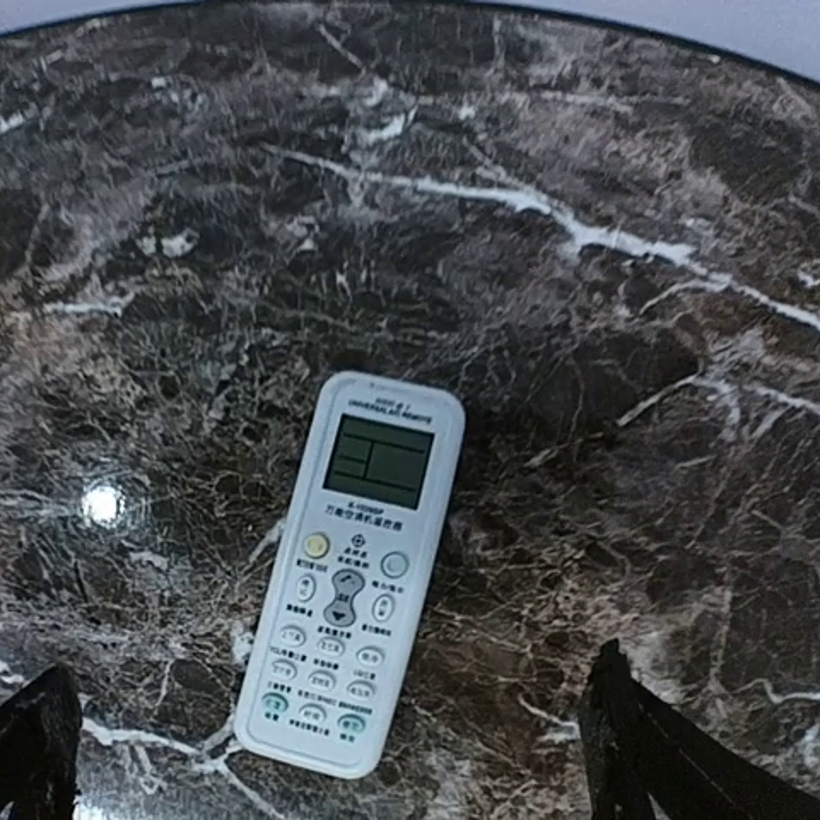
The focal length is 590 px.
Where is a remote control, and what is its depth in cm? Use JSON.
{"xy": [337, 627], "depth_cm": 17.5}
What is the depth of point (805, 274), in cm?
20.4
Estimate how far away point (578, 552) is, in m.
0.190
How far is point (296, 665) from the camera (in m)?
0.173
